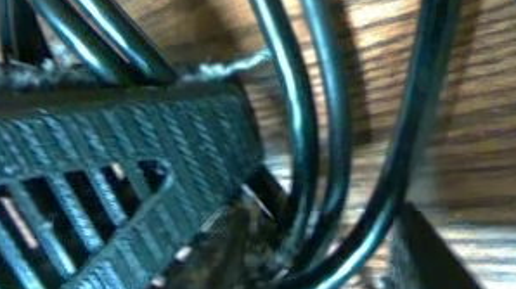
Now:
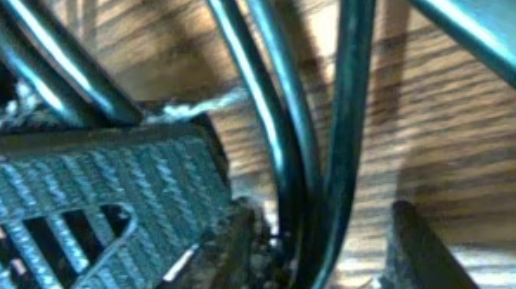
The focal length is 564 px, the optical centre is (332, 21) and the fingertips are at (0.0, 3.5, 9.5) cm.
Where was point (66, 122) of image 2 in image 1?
[103, 79]
